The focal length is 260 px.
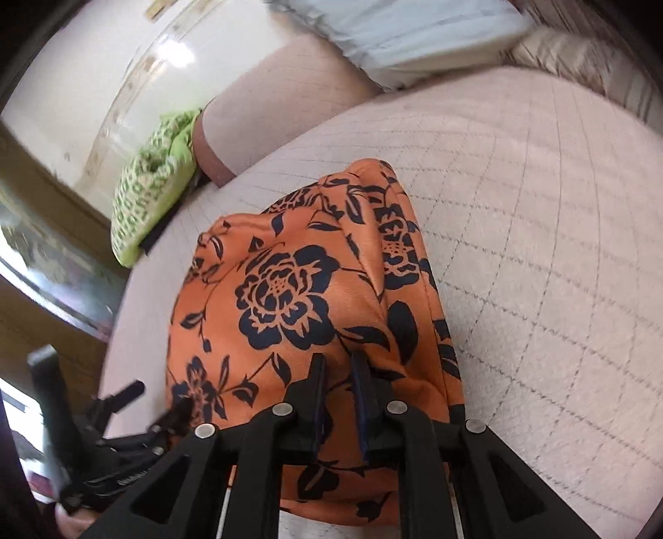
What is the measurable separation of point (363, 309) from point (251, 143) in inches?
22.57

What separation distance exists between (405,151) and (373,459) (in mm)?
275

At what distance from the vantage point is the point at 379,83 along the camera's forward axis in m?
0.32

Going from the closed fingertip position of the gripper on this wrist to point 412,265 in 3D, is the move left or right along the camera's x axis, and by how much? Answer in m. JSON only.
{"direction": "right", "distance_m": 0.040}

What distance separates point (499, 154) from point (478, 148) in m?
0.02

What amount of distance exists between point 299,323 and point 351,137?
312mm

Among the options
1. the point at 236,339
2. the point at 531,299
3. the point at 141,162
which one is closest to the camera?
the point at 531,299

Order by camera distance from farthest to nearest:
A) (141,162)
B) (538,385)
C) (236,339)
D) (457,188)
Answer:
1. (141,162)
2. (457,188)
3. (236,339)
4. (538,385)

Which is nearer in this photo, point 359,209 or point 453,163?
point 359,209

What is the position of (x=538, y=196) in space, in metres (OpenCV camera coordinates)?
(0.150, -0.071, 0.134)

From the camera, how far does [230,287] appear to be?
17.6 cm

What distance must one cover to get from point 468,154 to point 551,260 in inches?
5.22

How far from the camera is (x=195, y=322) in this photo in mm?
180

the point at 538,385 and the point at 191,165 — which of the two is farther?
the point at 191,165

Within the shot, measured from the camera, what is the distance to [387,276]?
13.4 cm

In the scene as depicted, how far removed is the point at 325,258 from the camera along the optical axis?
0.459 feet

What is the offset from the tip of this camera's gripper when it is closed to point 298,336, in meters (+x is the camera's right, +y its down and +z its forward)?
(-0.020, -0.014, -0.001)

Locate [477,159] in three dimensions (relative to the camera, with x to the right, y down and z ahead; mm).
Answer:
(128, -119, 181)

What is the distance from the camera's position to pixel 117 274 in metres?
0.97

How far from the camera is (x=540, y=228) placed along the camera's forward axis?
126 millimetres

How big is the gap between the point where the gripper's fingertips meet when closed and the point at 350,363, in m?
0.02

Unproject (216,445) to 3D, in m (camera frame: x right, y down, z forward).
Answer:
(-0.035, 0.045, 0.059)

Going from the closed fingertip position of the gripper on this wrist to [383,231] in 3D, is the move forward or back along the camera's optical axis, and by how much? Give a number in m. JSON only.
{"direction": "forward", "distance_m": 0.022}

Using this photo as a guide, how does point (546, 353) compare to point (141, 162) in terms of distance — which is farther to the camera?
point (141, 162)

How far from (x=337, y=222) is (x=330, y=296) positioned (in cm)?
5.4

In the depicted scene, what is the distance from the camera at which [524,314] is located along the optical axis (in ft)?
0.37

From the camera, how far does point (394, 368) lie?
0.350 feet
